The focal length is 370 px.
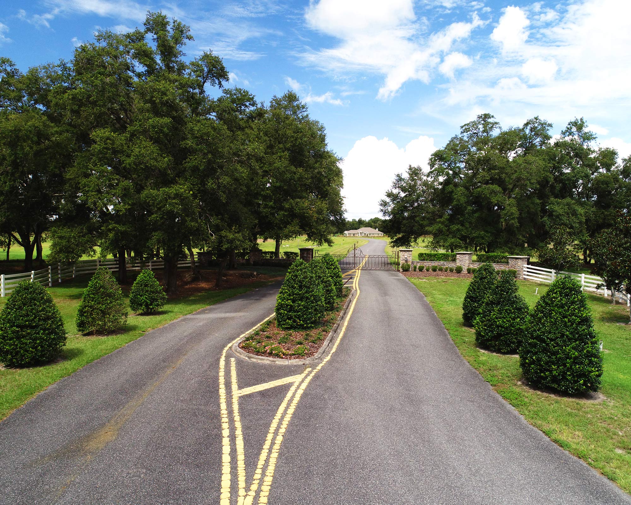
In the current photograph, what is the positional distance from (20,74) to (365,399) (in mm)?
33255

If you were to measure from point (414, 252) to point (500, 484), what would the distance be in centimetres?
6584

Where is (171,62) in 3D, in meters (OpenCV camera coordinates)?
(-8.99, -11.90, 23.06)

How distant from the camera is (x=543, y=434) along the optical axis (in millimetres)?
7473

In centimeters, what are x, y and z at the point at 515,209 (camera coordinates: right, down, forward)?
(1917, -417, 3544)

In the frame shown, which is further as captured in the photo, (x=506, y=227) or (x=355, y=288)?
(x=506, y=227)

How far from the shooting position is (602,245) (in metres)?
19.2

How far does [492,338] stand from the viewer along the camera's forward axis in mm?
12633

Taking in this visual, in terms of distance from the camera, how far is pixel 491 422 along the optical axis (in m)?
7.87

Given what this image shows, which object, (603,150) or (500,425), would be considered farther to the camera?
(603,150)

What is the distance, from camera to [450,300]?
22.4m

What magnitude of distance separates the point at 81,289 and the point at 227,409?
75.3 ft

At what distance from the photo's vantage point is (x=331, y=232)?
117 ft

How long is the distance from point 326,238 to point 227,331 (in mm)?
19573

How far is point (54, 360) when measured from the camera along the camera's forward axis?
1120cm

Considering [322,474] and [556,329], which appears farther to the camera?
[556,329]

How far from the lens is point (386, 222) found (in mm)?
49500

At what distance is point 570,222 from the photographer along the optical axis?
118ft

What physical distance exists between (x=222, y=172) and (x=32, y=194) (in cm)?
1366

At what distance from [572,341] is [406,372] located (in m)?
4.21

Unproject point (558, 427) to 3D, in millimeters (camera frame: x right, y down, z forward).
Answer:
(5060, 3640, 7688)

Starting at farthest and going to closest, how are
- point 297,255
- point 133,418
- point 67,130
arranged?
point 297,255 > point 67,130 > point 133,418

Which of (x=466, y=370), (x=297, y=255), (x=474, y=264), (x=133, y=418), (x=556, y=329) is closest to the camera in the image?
(x=133, y=418)
